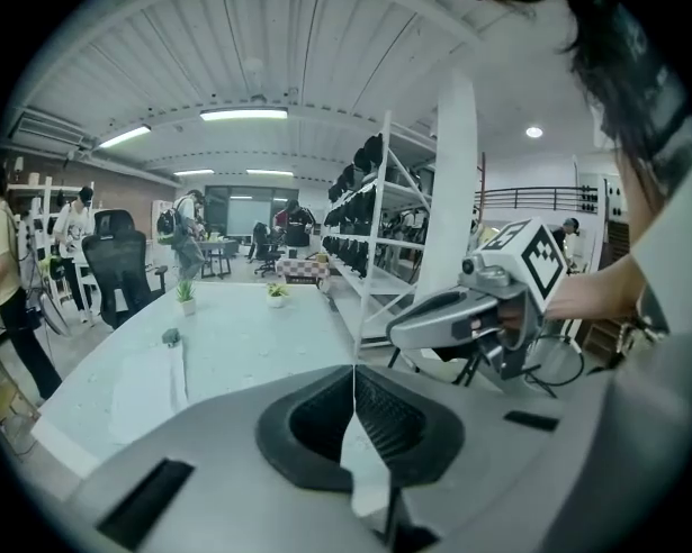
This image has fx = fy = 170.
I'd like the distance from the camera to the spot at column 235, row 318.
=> It's 44.0 cm away.
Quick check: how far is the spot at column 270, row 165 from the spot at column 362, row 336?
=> About 493.7 cm, straight-line.
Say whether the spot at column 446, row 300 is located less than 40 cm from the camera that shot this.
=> yes
